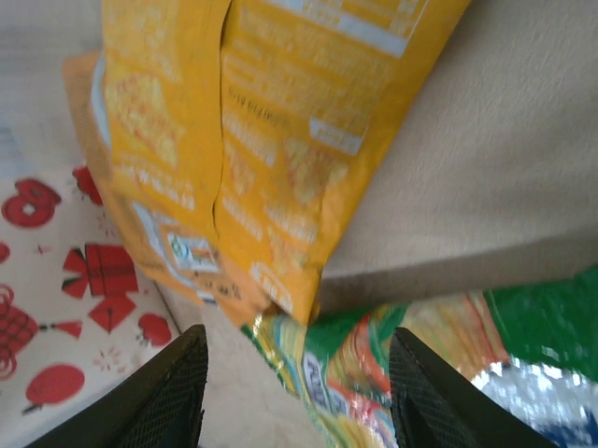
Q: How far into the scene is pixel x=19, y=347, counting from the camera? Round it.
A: 26 cm
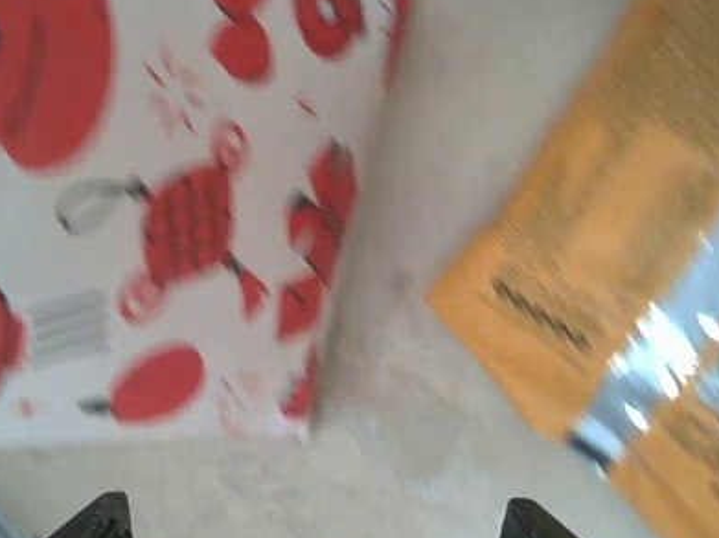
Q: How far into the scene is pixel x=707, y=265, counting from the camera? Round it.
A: 21 cm
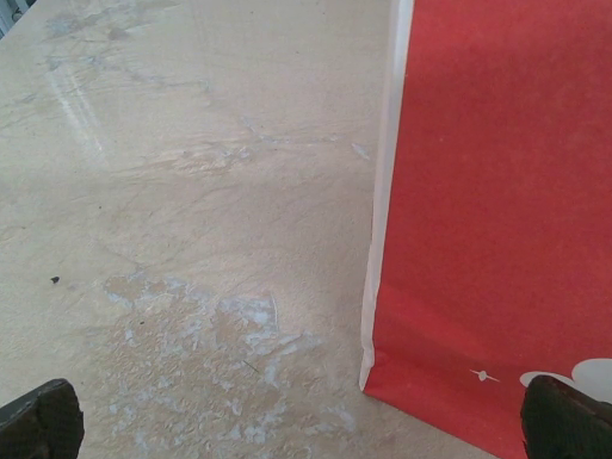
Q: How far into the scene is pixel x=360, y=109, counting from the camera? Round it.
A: 25 cm
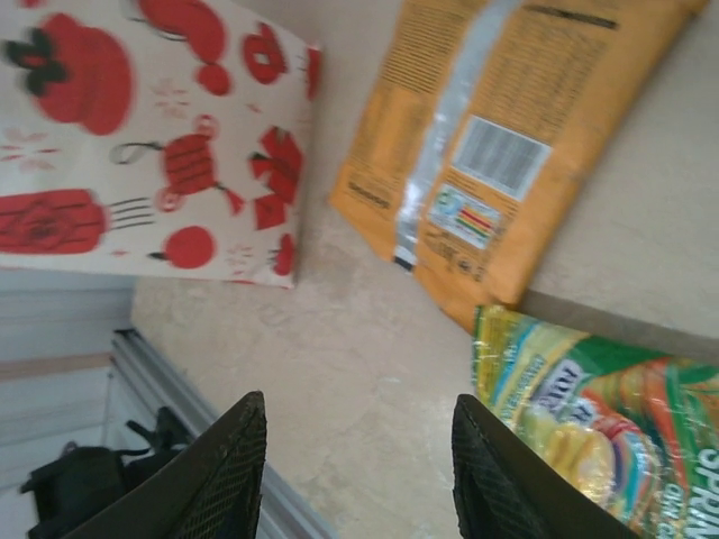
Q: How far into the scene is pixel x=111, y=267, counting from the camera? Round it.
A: 27 cm
